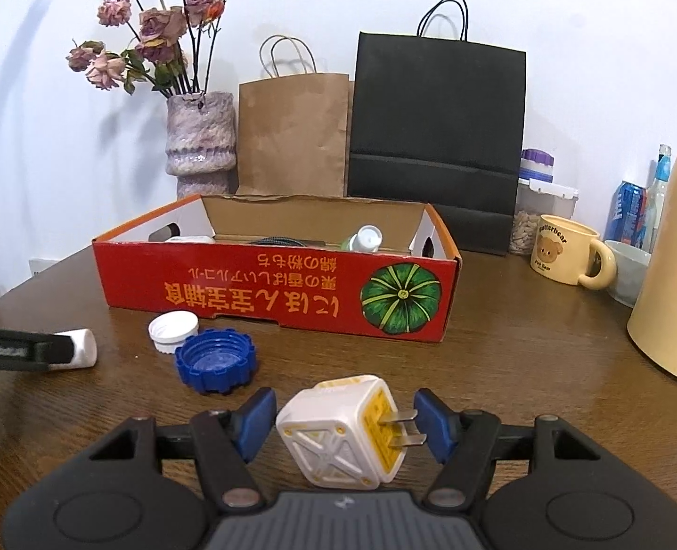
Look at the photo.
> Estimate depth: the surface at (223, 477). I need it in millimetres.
58 mm.
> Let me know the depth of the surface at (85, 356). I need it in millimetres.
201 mm.
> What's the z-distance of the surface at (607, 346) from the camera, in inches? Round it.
10 in.
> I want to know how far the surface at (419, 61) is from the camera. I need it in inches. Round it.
17 in.
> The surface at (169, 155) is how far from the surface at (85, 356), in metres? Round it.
0.45 m.
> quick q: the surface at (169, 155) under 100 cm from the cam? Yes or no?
Yes.
